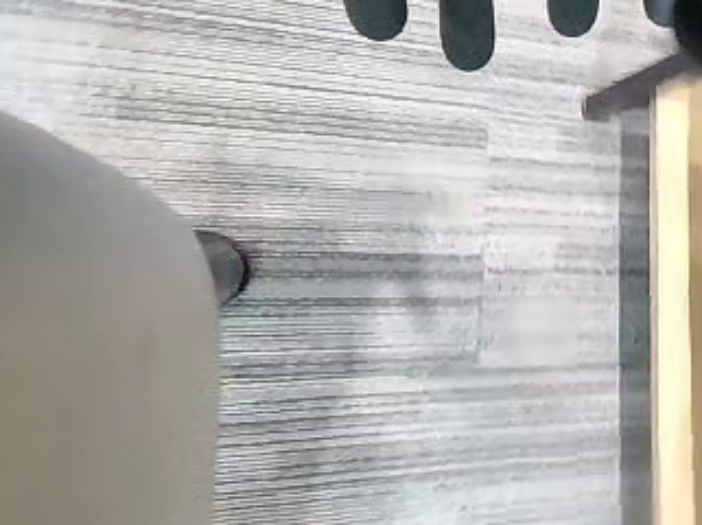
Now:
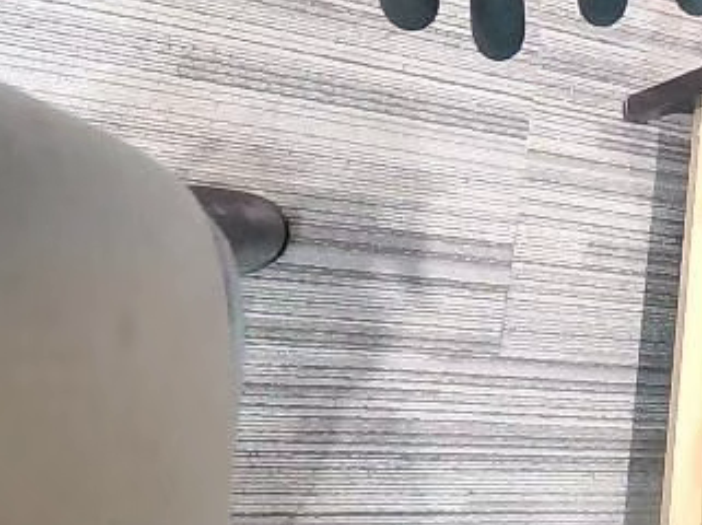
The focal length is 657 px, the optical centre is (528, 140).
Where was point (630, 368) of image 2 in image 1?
[611, 367]
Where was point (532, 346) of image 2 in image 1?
[511, 355]
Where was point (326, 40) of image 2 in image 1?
[271, 67]
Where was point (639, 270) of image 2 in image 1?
[611, 268]
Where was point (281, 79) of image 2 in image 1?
[226, 112]
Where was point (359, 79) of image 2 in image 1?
[308, 104]
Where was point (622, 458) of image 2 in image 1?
[611, 457]
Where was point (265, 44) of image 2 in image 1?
[206, 77]
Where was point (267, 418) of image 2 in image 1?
[245, 458]
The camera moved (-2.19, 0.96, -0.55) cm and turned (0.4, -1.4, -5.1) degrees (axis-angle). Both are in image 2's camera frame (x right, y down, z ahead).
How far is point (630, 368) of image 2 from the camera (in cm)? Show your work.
Same point in image 1: (611, 367)
Lens distortion: small
With the camera's turn undone = (611, 367) rotated by (-0.4, 1.4, 5.1) degrees = (607, 380)
Disparity in x = 607 - 630 = -23 px
Pixels from centre = 607 - 528 = 79 px
Depth = (focal length * move right - pixels from centre * move ahead) / disparity = (657 * (-2.19) - 79 * (-0.55)) / (-23) = (-1438.83 - (-43.45)) / (-23) = -1395.38 / (-23) = 60.7 cm
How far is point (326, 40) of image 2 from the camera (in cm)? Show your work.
Same point in image 1: (271, 67)
Lens distortion: small
With the camera's turn undone = (271, 67) rotated by (-0.4, 1.4, 5.1) degrees = (297, 51)
Disparity in x = 297 - 326 = -29 px
Pixels from centre = 297 - 528 = -231 px
Depth = (focal length * move right - pixels from centre * move ahead) / disparity = (657 * (-2.19) - (-231) * (-0.55)) / (-29) = (-1438.83 - 127.05) / (-29) = -1565.88 / (-29) = 54.0 cm
